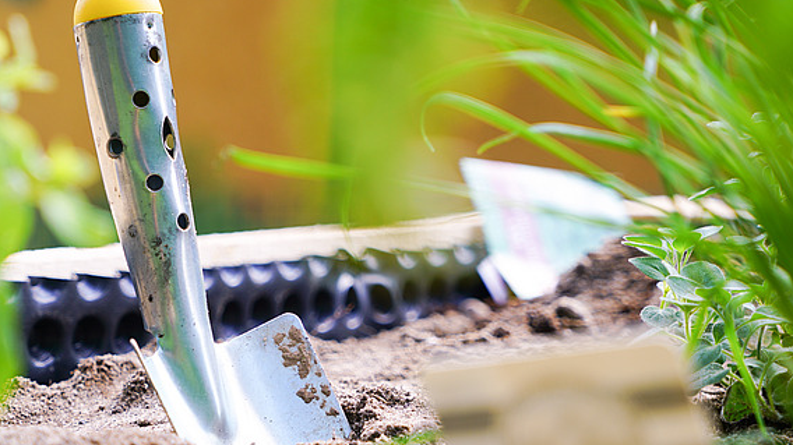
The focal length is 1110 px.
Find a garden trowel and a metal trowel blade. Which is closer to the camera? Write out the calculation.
Garden trowel: pixel (166, 255), depth ~ 46.9 cm
Metal trowel blade: pixel (258, 392), depth ~ 51.6 cm
Comparison: 46.9 < 51.6
Answer: garden trowel
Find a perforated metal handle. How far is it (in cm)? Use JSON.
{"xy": [151, 189], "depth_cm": 46.2}
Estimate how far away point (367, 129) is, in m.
0.23
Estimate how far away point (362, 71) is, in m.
0.23
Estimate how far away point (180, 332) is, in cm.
48.0
